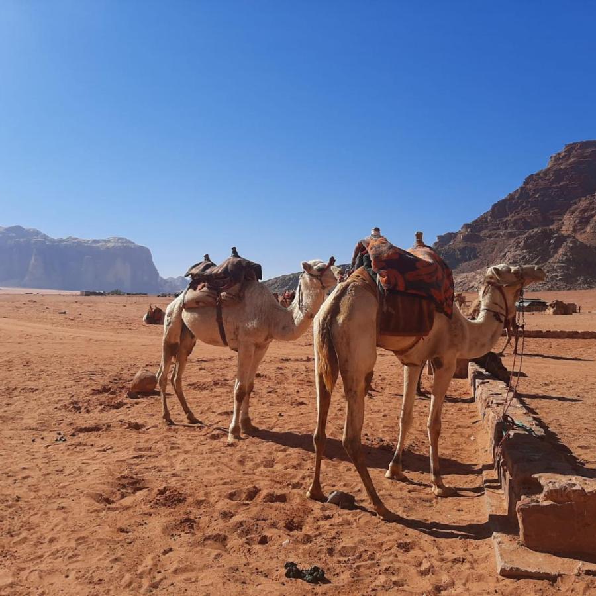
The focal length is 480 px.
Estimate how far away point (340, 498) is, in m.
5.039
